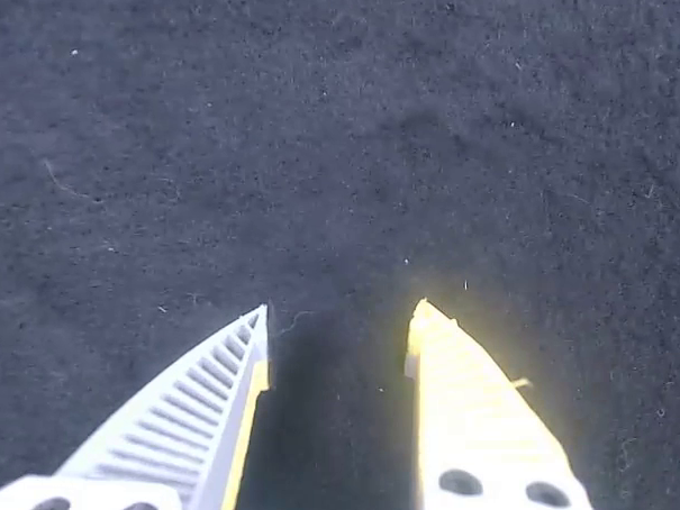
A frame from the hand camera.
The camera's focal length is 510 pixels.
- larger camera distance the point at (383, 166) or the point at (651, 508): the point at (651, 508)
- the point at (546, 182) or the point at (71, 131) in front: the point at (71, 131)
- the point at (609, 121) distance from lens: 17.8 centimeters
